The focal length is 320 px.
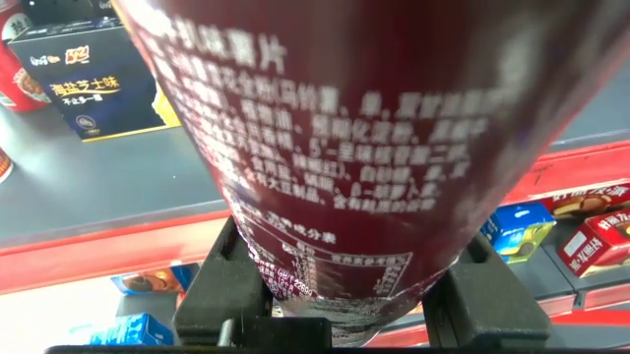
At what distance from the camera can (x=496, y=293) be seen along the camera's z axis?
7.3cm

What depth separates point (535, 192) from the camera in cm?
28.1

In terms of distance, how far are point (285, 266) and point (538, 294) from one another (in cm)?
71.0

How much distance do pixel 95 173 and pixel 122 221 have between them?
2.59 inches

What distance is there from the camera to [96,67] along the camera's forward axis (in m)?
0.282

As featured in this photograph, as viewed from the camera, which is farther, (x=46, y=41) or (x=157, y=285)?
(x=157, y=285)

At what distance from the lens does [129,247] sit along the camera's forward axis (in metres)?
0.254

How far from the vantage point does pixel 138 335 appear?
17.21 inches

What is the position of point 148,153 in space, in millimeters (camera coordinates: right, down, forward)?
(-153, -25, 295)

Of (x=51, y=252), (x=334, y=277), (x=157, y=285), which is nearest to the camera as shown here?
(x=334, y=277)

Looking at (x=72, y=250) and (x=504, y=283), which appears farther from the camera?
(x=72, y=250)

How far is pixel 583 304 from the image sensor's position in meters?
0.626

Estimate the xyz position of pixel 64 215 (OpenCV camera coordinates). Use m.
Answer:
(-0.197, 0.027, 0.252)

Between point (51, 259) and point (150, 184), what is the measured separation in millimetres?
92

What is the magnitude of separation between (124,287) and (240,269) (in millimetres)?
570

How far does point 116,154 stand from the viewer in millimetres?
295

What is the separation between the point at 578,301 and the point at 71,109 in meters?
0.856

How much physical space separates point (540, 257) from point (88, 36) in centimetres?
79.3

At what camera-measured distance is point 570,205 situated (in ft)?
2.102

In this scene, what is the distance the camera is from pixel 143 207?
25.3cm

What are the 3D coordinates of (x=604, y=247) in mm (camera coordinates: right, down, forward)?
(513, 116, 566)

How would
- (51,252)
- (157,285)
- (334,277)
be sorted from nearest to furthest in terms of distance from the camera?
(334,277)
(51,252)
(157,285)

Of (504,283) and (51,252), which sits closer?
(504,283)
